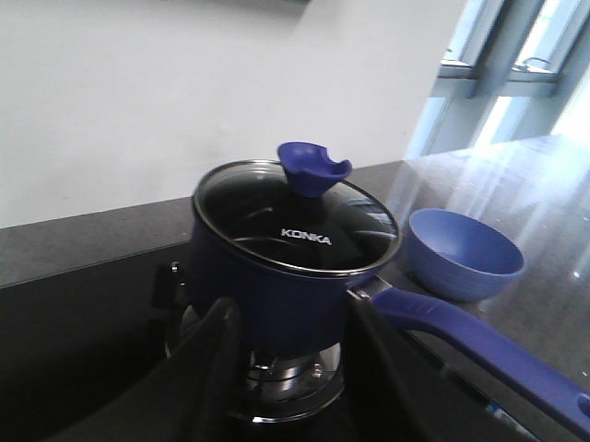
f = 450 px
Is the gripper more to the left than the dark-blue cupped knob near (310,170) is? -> yes
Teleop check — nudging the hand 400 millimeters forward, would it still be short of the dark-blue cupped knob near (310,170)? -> no
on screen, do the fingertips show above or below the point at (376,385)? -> above
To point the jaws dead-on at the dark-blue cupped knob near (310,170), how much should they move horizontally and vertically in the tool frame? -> right: 14 millimeters and down: 24 millimeters
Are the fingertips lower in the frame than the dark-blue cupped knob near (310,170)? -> yes
